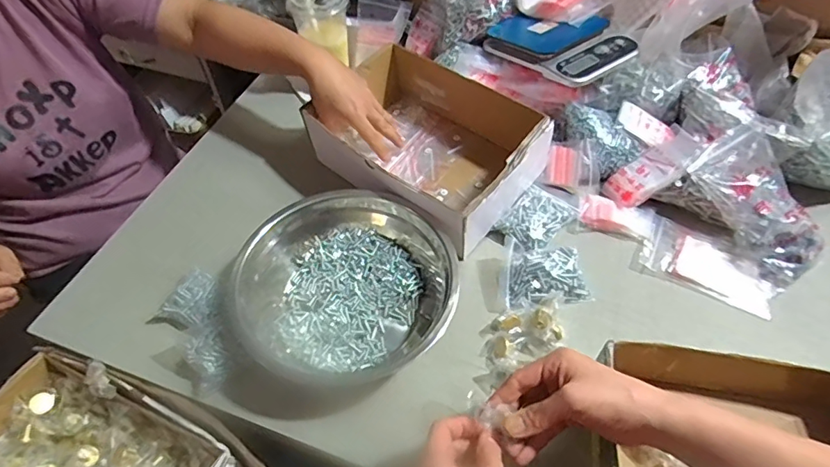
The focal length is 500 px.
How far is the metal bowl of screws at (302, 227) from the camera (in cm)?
59.4
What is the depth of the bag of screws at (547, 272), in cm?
62.1
